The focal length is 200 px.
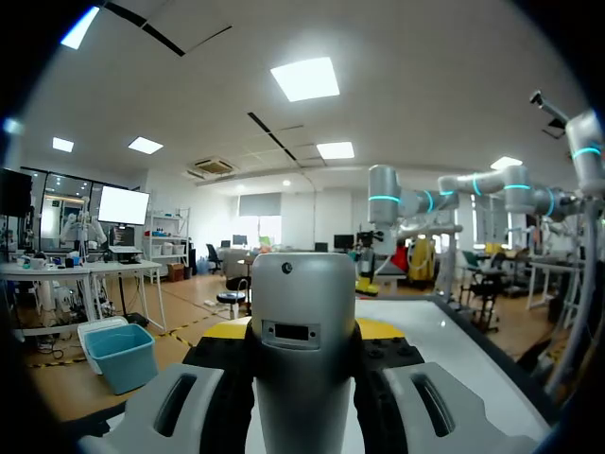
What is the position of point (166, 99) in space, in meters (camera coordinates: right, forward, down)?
(-1.704, 1.559, -1.628)

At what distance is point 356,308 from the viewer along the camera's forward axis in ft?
2.311

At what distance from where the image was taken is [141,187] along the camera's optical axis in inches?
137.49

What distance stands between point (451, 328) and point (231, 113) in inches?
115.13

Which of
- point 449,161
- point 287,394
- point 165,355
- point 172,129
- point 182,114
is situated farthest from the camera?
point 449,161

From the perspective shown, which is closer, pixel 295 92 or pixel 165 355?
pixel 165 355

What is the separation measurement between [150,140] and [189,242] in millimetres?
2991

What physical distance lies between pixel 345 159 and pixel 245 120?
213.7cm

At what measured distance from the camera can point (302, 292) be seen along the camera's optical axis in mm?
76

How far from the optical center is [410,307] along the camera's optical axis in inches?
26.33

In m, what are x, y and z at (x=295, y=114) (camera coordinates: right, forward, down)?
(-0.157, 2.311, -1.569)

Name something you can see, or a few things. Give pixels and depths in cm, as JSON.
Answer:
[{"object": "probe", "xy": [304, 379], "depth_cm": 6.9}]

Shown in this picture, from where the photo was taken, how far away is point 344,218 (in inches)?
204.63

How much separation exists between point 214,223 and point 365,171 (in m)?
4.473

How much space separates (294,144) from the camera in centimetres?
315.5

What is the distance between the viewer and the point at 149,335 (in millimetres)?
938

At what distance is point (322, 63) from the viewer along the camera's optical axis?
133.9 centimetres

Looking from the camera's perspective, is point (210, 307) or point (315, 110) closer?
point (315, 110)
